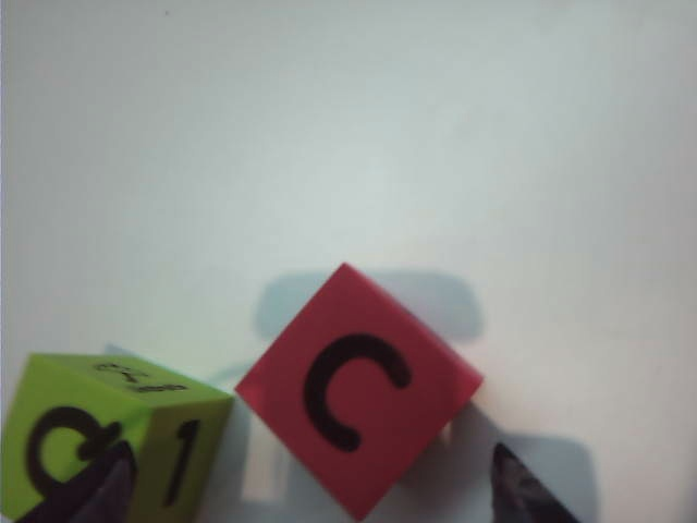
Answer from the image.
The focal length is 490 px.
Q: What distance separates the spot at pixel [220, 300] from the camera? [inches]
A: 8.1 inches
Q: Which of these is closer to the viewer: the spot at pixel [296, 76] or the spot at pixel [628, 185]?
A: The spot at pixel [628, 185]
Q: Would you say the spot at pixel [676, 215] lies more than 10 inches from where the camera is?
A: No
Q: What depth does the camera see the spot at pixel [335, 47] at? [inches]
A: 8.4 inches
